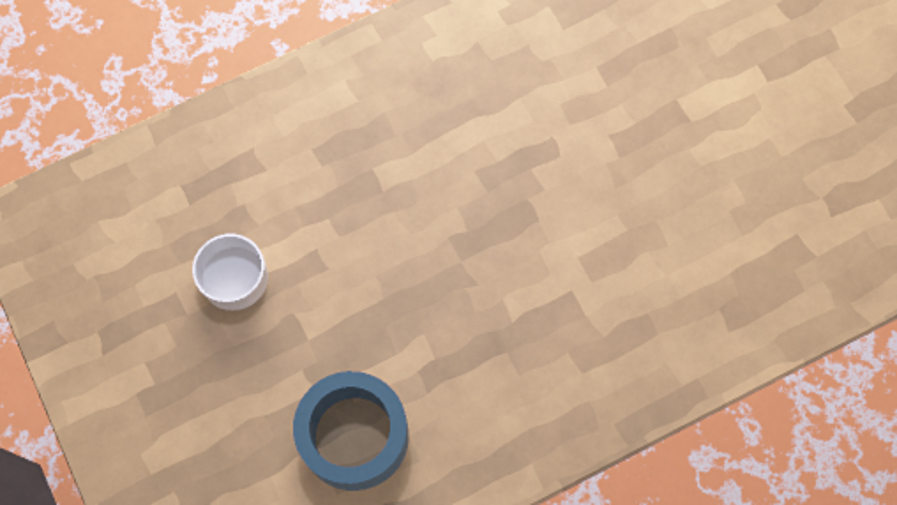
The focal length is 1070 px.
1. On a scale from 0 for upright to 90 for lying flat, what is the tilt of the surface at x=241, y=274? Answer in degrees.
Approx. 90°
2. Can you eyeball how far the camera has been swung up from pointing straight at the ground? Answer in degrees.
Approx. 21°
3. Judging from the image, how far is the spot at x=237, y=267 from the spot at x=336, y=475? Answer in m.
Approx. 0.251 m
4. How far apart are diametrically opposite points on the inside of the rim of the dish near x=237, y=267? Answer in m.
Approx. 0.066 m
